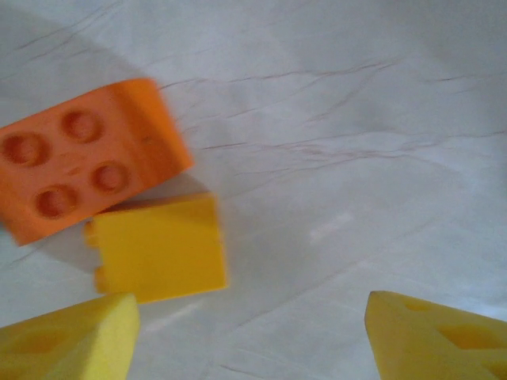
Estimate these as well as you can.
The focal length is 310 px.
Q: Taking rightward in the camera view as positive, is the sideways position of the orange brick @ (88, 175) minus that of the gripper positive or negative? Return JSON.
A: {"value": "negative"}
Q: For a person standing where the camera is and facing the same way, which hand, left or right, is nearer to the yellow brick @ (159, 248)? Return JSON.
A: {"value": "left"}
